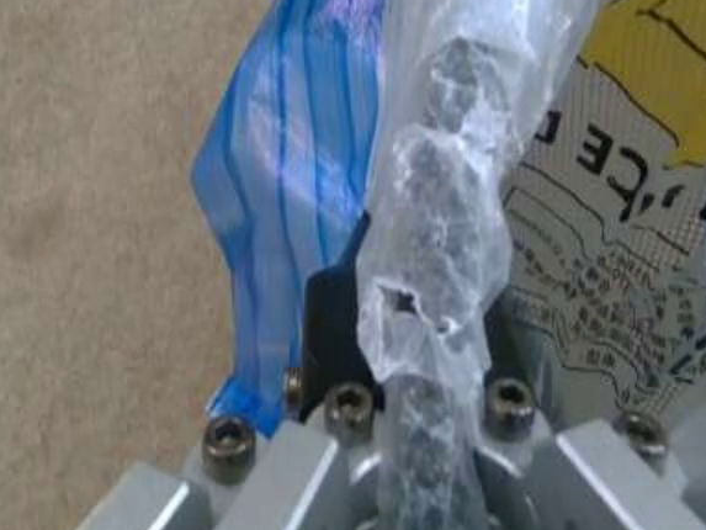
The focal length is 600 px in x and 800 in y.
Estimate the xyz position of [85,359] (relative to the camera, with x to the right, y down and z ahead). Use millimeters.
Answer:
(-179, 47, 394)

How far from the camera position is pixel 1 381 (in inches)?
14.98

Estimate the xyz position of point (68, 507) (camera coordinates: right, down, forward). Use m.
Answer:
(-0.177, 0.113, 0.365)

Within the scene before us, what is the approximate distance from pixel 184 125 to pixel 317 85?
330 mm

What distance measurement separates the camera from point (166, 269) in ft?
1.39

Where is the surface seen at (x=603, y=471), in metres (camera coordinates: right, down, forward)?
(0.035, 0.022, 0.084)

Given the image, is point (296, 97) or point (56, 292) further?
point (56, 292)

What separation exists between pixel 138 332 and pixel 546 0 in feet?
1.16

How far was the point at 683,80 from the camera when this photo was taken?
0.19 metres

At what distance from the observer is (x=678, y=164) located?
0.666 feet

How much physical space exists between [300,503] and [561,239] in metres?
0.19

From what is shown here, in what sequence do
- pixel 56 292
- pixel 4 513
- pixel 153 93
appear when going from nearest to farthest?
1. pixel 4 513
2. pixel 56 292
3. pixel 153 93

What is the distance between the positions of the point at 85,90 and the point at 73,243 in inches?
3.86

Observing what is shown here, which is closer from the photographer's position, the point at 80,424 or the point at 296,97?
the point at 296,97

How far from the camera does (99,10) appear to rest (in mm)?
479

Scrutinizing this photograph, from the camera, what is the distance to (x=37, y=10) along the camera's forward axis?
47.1 centimetres

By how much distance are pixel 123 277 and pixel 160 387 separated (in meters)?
0.07

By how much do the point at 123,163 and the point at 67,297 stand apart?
86 mm

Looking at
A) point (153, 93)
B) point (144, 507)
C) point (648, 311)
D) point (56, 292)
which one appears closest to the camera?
point (144, 507)

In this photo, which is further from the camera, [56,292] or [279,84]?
[56,292]

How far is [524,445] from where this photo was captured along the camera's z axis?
0.10 m

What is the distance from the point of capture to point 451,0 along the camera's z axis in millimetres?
110

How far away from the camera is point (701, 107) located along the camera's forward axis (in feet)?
0.62
